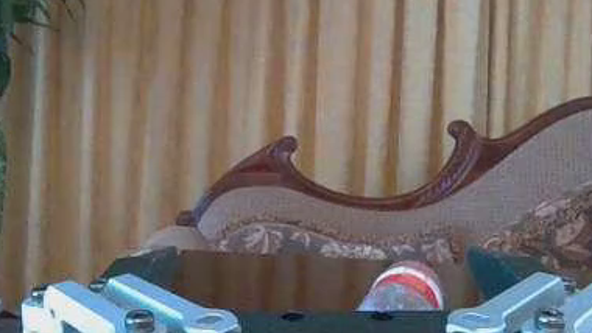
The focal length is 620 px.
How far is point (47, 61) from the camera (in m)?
2.50
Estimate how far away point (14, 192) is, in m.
2.48
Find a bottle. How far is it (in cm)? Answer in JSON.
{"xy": [408, 287], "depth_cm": 50.8}
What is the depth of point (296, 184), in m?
1.96
